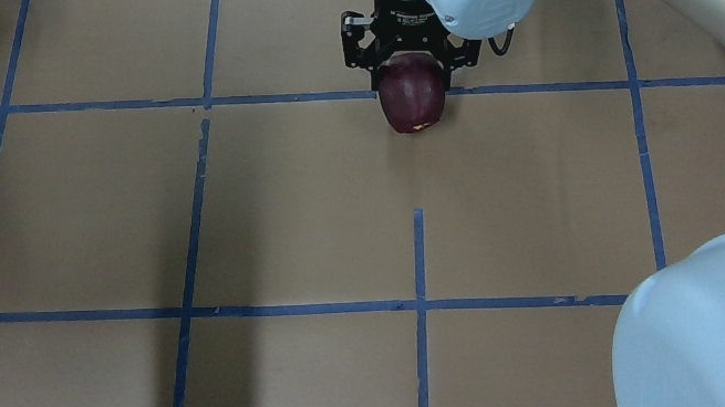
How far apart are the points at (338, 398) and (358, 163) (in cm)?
24.5
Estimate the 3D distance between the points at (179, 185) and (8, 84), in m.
0.25
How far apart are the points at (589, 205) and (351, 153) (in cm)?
26.4
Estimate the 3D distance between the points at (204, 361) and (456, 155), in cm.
33.7
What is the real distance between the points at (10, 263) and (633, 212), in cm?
66.6
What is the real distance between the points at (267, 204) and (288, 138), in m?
0.08
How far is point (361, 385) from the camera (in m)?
0.76
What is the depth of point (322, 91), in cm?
89.7
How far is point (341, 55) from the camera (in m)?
0.91
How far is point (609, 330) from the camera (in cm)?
76.7
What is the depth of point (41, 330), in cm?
79.8
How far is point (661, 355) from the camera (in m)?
0.26
